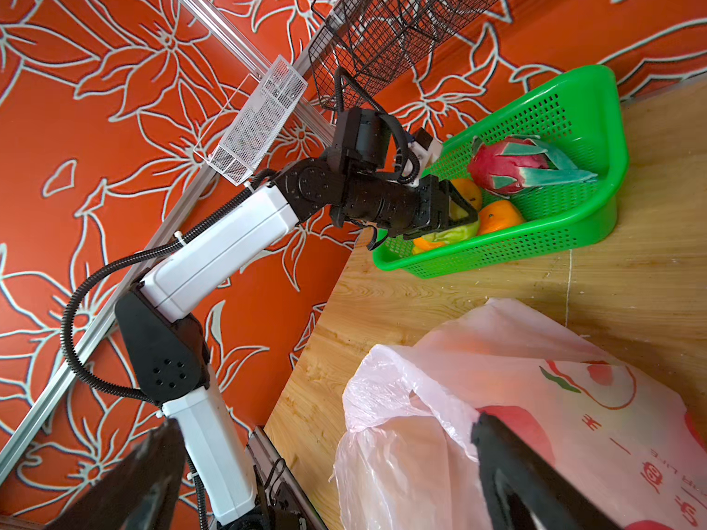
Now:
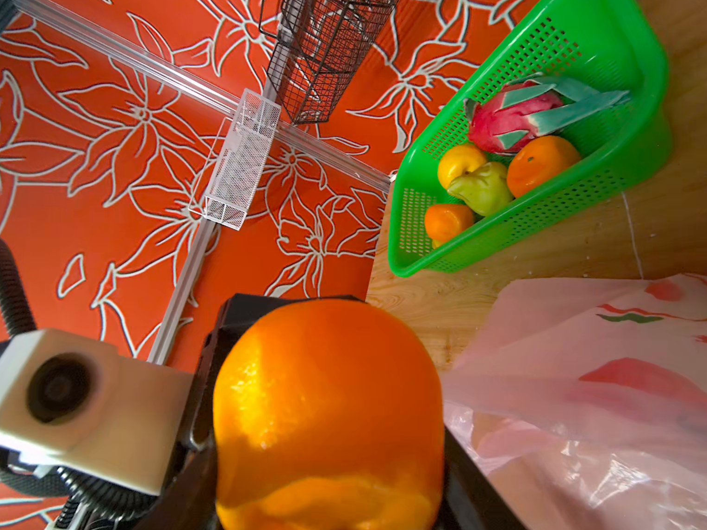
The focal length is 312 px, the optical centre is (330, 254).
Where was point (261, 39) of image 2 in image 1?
[308, 14]
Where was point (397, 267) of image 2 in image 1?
[380, 260]
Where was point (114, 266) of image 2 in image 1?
[105, 182]
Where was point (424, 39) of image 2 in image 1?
[453, 72]
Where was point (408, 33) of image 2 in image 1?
[441, 62]
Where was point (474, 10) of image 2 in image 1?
[500, 65]
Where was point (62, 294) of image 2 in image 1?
[47, 194]
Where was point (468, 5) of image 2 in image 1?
[497, 59]
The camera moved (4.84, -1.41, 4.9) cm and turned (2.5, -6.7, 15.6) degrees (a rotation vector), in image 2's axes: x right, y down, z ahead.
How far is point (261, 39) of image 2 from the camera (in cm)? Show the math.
Same point in image 1: (308, 14)
Lens distortion: small, but non-square pixels can throw off triangulation
Depth ≈ 61.6 cm
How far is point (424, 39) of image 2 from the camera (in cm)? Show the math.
Same point in image 1: (453, 72)
Lens distortion: small, but non-square pixels can throw off triangulation
Depth ≈ 53.5 cm
